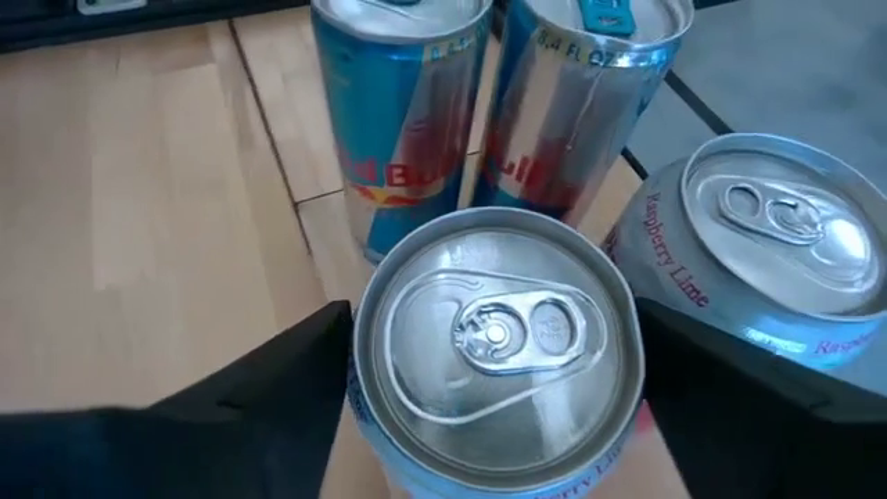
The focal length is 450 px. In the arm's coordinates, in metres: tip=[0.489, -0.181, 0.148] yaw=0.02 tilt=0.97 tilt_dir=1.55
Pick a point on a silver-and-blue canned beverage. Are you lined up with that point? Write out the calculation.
Silver-and-blue canned beverage: pixel (496, 366)
Where the gripper would land if it went straight down: (485, 326)
Error right in the picture ≈ -0.002 m
Error up in the picture ≈ -0.019 m
Picture right, in the arm's axes = (cos(yaw), sin(yaw)) = (cos(0.02), sin(0.02)) = (1.000, 0.020)
Picture up, in the arm's axes = (-sin(yaw), cos(yaw)) = (-0.020, 1.000)
Move = error right * picture right + error up * picture up = -0.002 * (1.000, 0.020) + (-0.019) * (-0.020, 1.000) = (-0.002, -0.019) m
Goal = tip + move = (0.489, -0.181) + (-0.002, -0.019) = (0.487, -0.200) m
Length of the move = sqrt((-0.002)^2 + (-0.019)^2) = 0.019 m
Lined up (within 0.02 m)? 0.019 < 0.02, so yes
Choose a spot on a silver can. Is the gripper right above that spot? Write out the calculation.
Silver can: pixel (580, 75)
Where the gripper would land if it went straight down: (485, 326)
Error right in the picture ≈ 0.027 m
Error up in the picture ≈ 0.068 m
Picture right, in the arm's axes = (cos(yaw), sin(yaw)) = (cos(0.02), sin(0.02)) = (1.000, 0.020)
Picture up, in the arm's axes = (-sin(yaw), cos(yaw)) = (-0.020, 1.000)
Move = error right * picture right + error up * picture up = 0.027 * (1.000, 0.020) + 0.068 * (-0.020, 1.000) = (0.026, 0.069) m
Goal = tip + move = (0.489, -0.181) + (0.026, 0.069) = (0.515, -0.112) m
Length of the move = sqrt(0.026^2 + 0.069^2) = 0.074 m
Lined up (within 0.02 m)? 0.074 >= 0.02, so no
